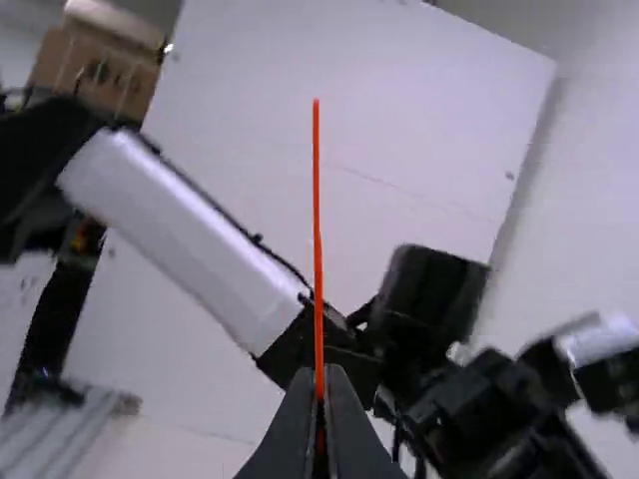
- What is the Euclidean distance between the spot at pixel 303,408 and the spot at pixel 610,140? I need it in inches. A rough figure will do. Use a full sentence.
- Between the spot at pixel 303,408 and the spot at pixel 610,140, the distance is 33 inches.
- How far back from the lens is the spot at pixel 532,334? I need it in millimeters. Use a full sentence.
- The z-distance from the camera to the spot at pixel 532,334 is 722 millimeters.
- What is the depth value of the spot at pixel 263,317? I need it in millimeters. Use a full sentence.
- In camera coordinates, the spot at pixel 263,317 has a depth of 259 millimeters.
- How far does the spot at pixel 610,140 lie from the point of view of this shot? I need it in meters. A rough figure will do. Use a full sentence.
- Looking through the camera, the spot at pixel 610,140 is about 0.69 meters away.
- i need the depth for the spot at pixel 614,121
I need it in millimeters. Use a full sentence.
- The camera is separated from the spot at pixel 614,121 by 697 millimeters.
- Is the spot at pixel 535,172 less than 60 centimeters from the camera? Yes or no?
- no
